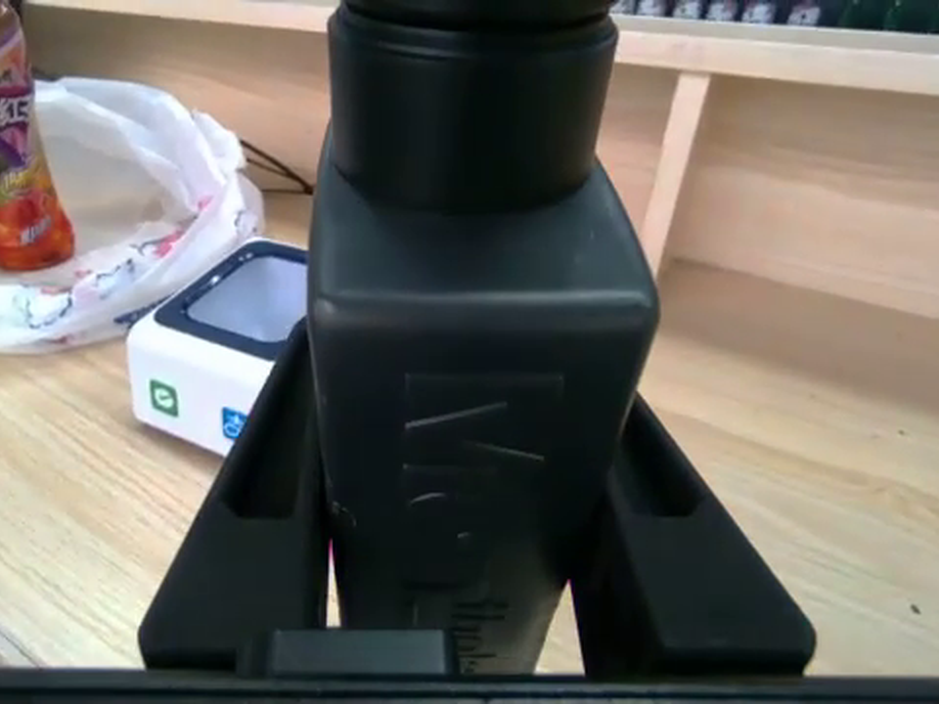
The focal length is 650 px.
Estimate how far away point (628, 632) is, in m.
0.073
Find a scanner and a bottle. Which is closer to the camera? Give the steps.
Scanner: at (223, 352), depth ≈ 30.1 cm
Bottle: at (466, 372), depth ≈ 6.3 cm
Depths: 6.3 < 30.1
Answer: bottle
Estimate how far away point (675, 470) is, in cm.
8.7
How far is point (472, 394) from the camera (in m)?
0.065
